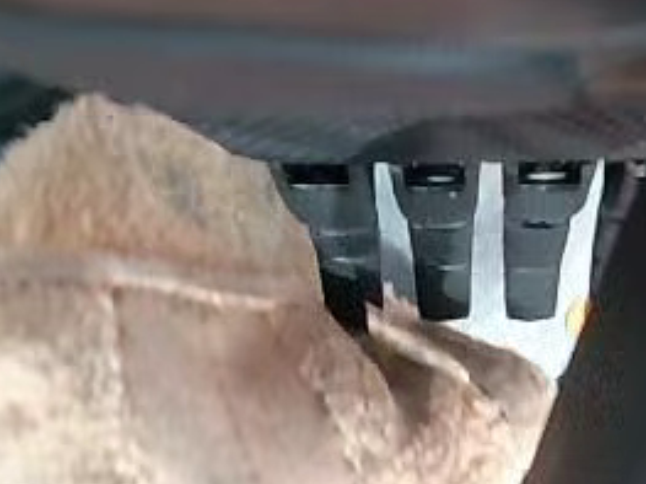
Seen from the camera, the spot at (593, 372) lies at a depth of 6 cm.
In the real scene, the spot at (585, 374) and the spot at (202, 183) are separated by 10 cm, point to point.
From the viewpoint of this photo, the spot at (571, 443) is 6 cm away.
